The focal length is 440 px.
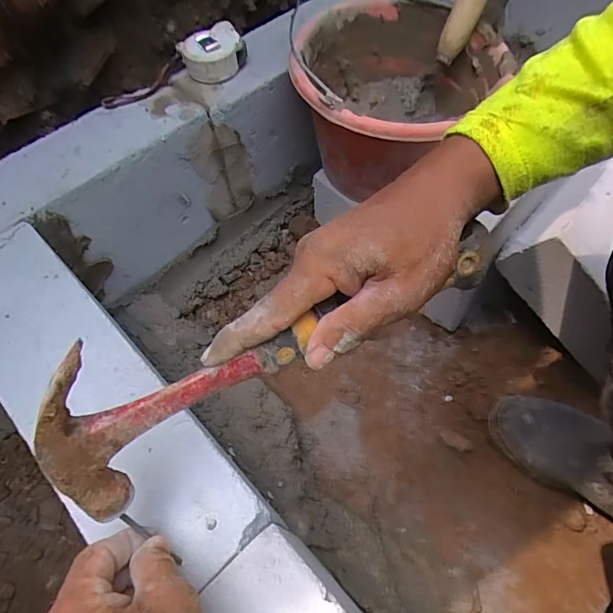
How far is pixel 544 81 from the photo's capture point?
0.244 meters

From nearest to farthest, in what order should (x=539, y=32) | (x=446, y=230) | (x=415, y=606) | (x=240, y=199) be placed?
(x=446, y=230), (x=415, y=606), (x=240, y=199), (x=539, y=32)

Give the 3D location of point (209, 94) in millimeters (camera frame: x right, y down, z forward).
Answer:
(-115, -250, 520)

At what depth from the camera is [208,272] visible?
25.44 inches

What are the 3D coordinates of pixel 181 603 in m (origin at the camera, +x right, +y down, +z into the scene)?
(-0.061, 0.146, 0.216)

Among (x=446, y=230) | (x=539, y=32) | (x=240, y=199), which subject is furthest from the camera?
(x=539, y=32)

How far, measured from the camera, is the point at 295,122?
634mm

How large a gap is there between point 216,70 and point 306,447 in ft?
1.532

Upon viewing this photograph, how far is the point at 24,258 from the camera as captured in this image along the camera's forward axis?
1.351 ft

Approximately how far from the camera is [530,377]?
1.928 feet

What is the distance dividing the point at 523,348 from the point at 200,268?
0.469 metres

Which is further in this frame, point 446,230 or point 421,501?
point 421,501

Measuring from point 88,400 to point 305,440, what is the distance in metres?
0.287

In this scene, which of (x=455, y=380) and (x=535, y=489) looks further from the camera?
(x=455, y=380)

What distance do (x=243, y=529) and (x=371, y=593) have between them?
213 mm

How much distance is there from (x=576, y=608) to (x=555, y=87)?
0.495 metres

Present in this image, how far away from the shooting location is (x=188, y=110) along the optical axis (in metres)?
0.505

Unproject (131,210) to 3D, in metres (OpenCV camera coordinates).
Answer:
(-0.206, -0.113, 0.520)

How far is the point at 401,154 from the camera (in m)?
0.474

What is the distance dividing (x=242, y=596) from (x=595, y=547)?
0.419m

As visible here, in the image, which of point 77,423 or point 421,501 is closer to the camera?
point 77,423

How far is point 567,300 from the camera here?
0.502 metres

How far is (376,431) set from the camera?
55.6cm
